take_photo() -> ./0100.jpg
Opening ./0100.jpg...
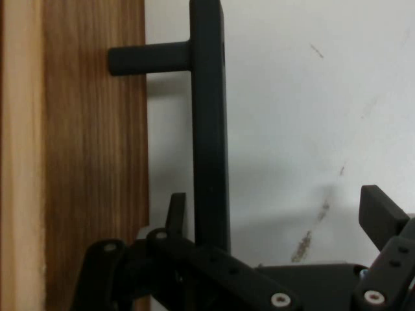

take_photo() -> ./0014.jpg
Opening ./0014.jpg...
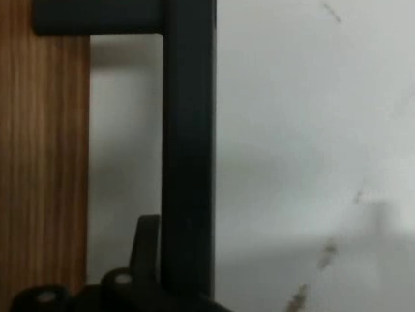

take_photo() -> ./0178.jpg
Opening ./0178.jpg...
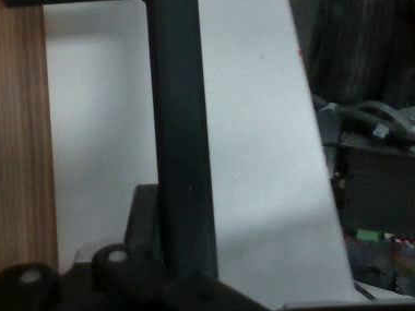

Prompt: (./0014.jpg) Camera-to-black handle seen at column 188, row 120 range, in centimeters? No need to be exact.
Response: 16

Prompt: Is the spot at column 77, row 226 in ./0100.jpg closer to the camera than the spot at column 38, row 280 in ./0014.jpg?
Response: yes

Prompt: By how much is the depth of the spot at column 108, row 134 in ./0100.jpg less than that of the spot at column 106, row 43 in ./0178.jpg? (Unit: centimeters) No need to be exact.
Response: 6

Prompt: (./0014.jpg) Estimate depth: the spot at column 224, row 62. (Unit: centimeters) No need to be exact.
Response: 23

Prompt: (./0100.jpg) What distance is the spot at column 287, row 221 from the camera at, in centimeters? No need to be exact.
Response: 23

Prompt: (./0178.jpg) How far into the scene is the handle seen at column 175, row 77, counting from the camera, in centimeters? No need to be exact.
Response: 18

